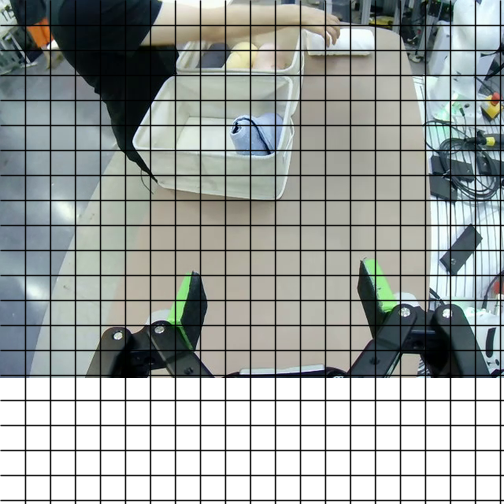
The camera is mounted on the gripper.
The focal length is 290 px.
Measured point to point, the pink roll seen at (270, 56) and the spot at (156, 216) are 49.3 centimeters apart.
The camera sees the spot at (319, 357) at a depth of 41.8 centimeters.
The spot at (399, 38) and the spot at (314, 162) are 65.3 centimeters apart.
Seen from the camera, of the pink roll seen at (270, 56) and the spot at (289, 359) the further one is the pink roll seen at (270, 56).
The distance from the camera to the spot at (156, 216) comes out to 58.5 centimeters.
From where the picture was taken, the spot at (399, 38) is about 81.4 centimeters away.
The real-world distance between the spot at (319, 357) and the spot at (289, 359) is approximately 5.1 centimeters.
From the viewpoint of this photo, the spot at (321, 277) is 48.7 centimeters away.
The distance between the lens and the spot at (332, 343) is 42.7 centimeters.
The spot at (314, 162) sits 60.4 centimeters from the camera.
